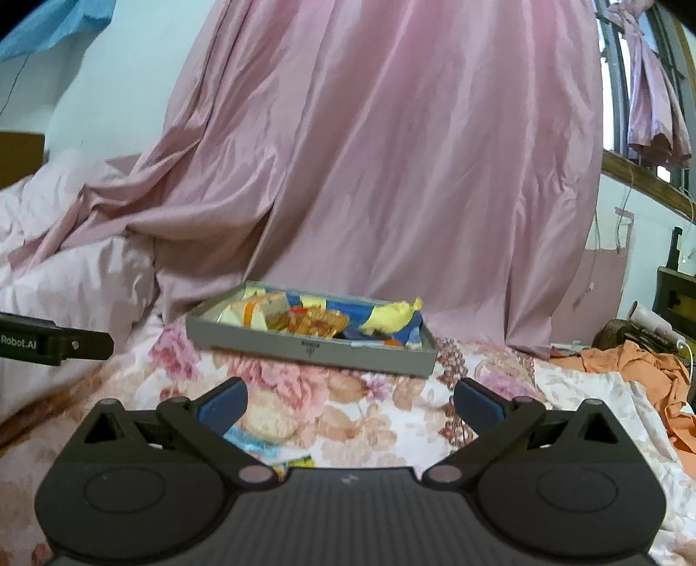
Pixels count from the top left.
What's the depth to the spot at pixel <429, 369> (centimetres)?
Looks like 40.2 centimetres.
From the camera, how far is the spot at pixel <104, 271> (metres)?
Close to 0.371 metres.
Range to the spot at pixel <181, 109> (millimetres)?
Roughly 476 millimetres from the viewpoint.
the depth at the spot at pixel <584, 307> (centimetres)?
Depth: 75.4 centimetres.
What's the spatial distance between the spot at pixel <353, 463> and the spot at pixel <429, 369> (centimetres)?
The distance is about 15.4 centimetres.
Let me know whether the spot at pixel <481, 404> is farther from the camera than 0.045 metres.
yes
